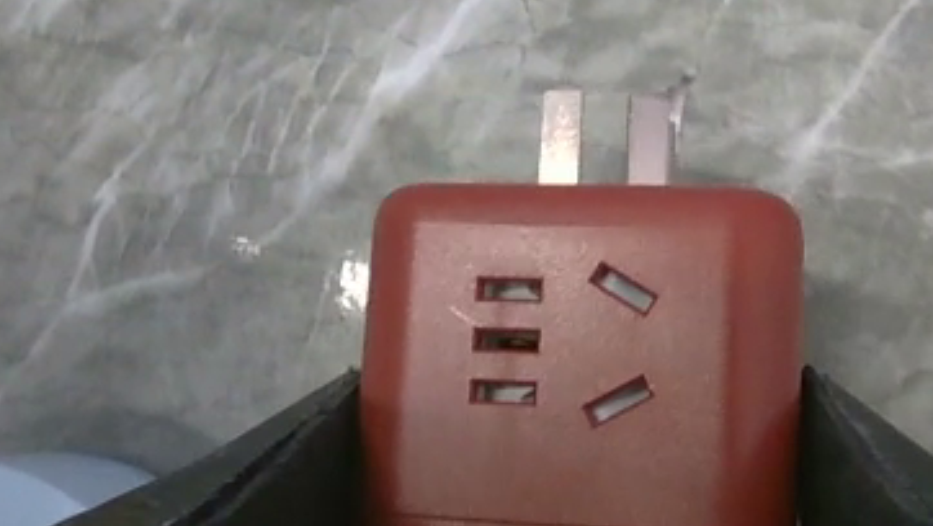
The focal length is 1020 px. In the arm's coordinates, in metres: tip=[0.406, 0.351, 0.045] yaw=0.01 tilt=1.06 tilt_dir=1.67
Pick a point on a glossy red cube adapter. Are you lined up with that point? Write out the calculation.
Glossy red cube adapter: at (583, 364)
Going straight down, the gripper lands at: (580, 401)
Error right in the picture ≈ 0.006 m
Error up in the picture ≈ 0.003 m
Picture right, in the arm's axes = (cos(yaw), sin(yaw)) = (cos(0.01), sin(0.01)) = (1.000, 0.010)
Picture up, in the arm's axes = (-sin(yaw), cos(yaw)) = (-0.010, 1.000)
Move = error right × picture right + error up × picture up = 0.006 × (1.000, 0.010) + 0.003 × (-0.010, 1.000) = (0.006, 0.003) m
Target = tip + move = (0.406, 0.351) + (0.006, 0.003) = (0.412, 0.354) m
Distance to move = √(0.006² + 0.003²) = 0.007 m
Lined up (within 0.02 m)? 0.007 < 0.02, so yes
